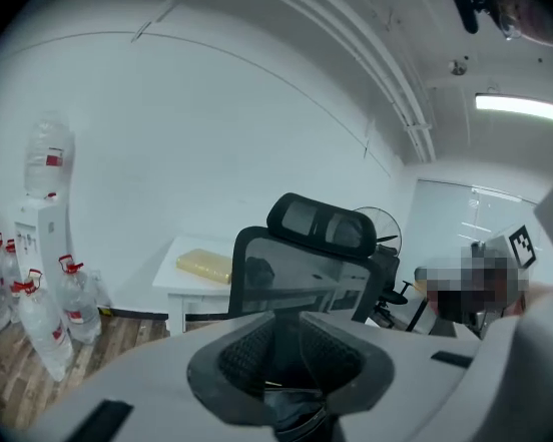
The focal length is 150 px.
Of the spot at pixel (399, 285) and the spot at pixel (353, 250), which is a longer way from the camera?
spot at pixel (399, 285)
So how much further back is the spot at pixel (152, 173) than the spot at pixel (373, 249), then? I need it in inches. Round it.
16
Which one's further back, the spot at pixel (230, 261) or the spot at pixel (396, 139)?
spot at pixel (396, 139)
